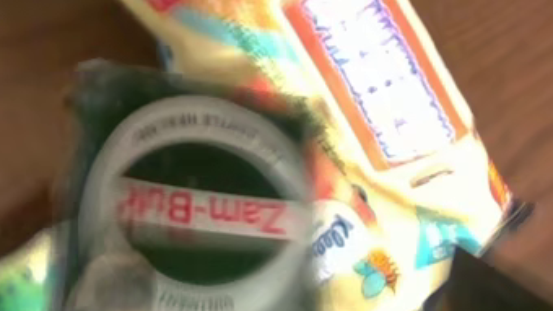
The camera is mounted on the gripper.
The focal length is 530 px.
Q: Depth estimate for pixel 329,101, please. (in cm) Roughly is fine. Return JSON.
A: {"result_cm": 22}
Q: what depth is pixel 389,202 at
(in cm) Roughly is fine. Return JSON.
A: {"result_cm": 23}
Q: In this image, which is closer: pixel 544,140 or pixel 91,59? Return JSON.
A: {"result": "pixel 91,59"}
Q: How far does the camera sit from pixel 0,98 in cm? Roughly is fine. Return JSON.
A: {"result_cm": 21}
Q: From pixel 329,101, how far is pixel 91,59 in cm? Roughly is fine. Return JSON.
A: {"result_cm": 11}
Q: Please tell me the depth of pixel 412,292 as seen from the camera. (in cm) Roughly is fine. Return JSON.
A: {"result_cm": 22}
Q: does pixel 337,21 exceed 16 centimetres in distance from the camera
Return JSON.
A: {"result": true}
